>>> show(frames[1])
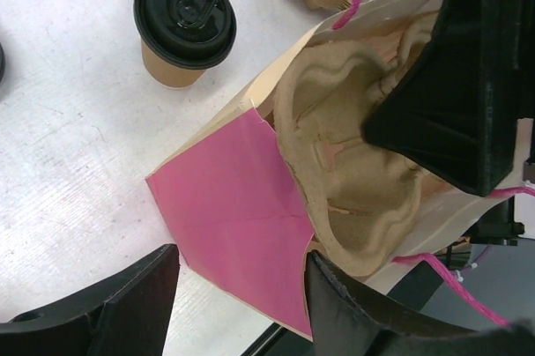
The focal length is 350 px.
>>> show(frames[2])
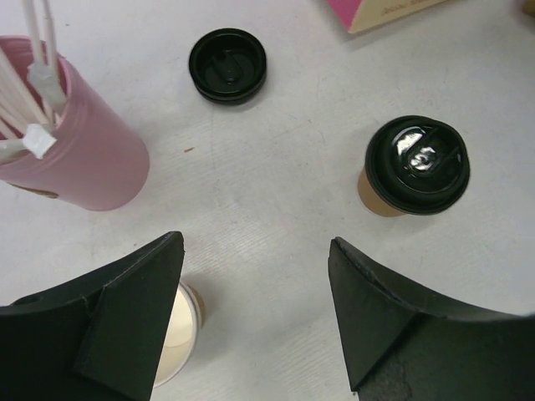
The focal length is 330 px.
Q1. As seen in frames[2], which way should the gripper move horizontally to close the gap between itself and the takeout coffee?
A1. right

